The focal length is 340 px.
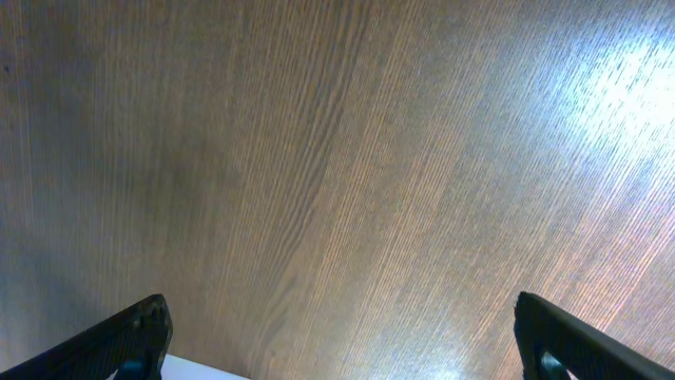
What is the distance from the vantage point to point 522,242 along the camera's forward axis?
29.4 centimetres

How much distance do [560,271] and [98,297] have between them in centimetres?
46.6

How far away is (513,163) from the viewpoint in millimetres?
275

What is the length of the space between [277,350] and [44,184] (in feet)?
0.947

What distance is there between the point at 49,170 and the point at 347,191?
29.1 centimetres

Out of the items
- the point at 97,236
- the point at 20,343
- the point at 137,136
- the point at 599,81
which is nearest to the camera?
the point at 599,81

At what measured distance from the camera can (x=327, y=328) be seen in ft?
1.138

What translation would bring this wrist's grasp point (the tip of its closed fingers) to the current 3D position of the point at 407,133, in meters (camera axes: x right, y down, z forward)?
(0.059, -0.080, 0.183)

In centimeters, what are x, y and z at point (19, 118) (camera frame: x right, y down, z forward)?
(-29.3, -6.5, 31.6)

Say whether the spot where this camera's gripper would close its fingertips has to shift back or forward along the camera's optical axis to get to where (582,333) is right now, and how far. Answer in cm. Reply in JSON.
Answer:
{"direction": "back", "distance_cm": 2.5}

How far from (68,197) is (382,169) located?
0.309 m

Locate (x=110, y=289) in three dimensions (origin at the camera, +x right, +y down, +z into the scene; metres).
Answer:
(-0.242, 0.109, 0.366)

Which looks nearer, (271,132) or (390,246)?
(271,132)

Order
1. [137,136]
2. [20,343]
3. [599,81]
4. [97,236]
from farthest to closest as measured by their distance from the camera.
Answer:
[20,343]
[97,236]
[137,136]
[599,81]

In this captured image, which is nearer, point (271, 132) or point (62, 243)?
point (271, 132)

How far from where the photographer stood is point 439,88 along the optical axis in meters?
0.264

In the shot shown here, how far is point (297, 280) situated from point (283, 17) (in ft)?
0.760

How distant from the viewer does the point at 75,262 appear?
360mm

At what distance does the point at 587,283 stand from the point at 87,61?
0.476 metres

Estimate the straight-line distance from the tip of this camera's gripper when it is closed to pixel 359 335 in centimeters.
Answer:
27.5

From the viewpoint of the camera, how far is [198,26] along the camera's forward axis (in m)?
0.270

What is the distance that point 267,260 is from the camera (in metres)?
0.330

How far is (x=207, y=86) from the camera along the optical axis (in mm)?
284

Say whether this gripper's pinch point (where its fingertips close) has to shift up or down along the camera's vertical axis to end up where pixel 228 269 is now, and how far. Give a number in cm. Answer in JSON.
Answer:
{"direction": "down", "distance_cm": 4.5}

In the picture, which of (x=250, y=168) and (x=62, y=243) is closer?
(x=250, y=168)

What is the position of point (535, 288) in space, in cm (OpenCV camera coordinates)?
(18.1, 9.0, 30.7)

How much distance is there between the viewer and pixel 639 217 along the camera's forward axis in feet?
0.906
